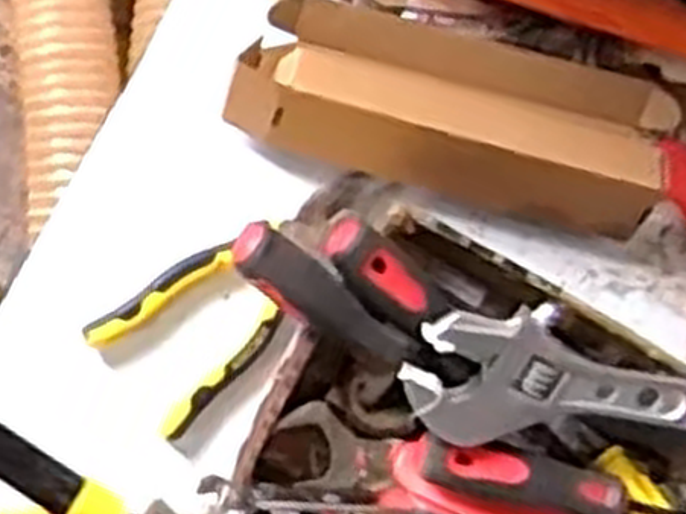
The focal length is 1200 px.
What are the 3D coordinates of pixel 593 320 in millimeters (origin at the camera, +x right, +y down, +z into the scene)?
(131, 32, 679)

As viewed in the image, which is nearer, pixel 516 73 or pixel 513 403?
pixel 513 403

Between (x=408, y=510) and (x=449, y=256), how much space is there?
0.465 feet

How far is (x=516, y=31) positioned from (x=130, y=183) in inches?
10.15

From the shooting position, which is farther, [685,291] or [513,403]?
[685,291]

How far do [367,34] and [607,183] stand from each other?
6.52 inches

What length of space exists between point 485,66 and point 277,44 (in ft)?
0.420

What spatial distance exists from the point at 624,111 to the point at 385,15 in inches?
6.11

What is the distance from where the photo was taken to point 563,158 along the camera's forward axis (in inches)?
27.53

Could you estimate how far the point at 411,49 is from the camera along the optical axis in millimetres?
748

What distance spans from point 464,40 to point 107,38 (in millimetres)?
570

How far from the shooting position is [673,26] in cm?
73.0

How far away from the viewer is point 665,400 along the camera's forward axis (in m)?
0.657

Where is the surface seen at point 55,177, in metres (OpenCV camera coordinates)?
(-0.289, -0.079, 1.185)

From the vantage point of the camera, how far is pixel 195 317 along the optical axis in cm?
71.6

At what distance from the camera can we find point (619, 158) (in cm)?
70.7

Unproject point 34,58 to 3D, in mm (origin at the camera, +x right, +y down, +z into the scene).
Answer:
(-319, -206, 1208)

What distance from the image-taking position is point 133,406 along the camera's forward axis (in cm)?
69.9

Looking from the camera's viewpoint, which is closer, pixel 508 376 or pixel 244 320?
pixel 508 376

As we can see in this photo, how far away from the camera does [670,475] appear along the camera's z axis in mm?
711

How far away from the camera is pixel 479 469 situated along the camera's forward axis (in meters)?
0.664
